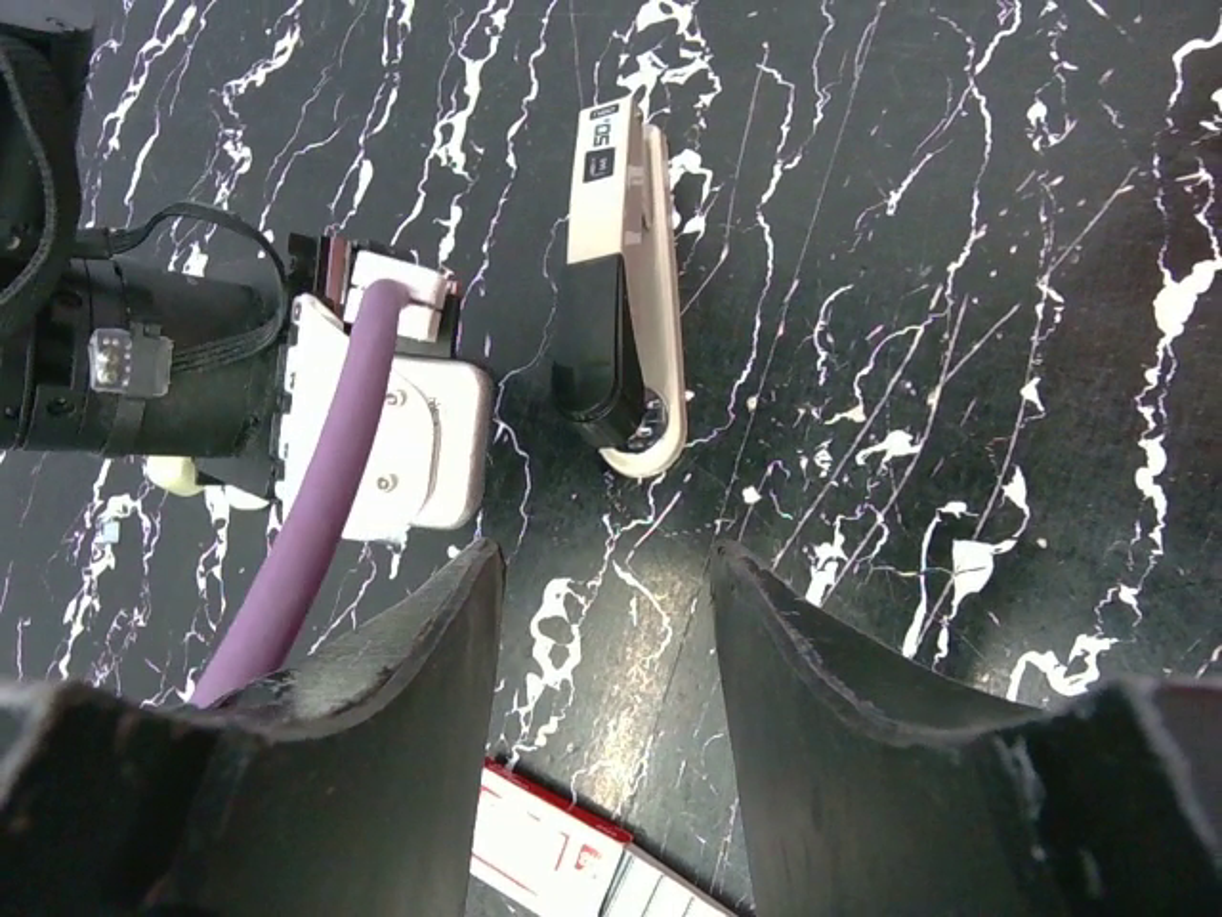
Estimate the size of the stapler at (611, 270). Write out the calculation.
Actual span: about 15.2 cm
Opposite edges: (603, 103), (623, 475)
Span in the image = sqrt((623 - 603)^2 + (475 - 103)^2) = 373 px
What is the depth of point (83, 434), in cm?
20.2
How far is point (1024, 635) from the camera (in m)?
0.243
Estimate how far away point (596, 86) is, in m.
0.349
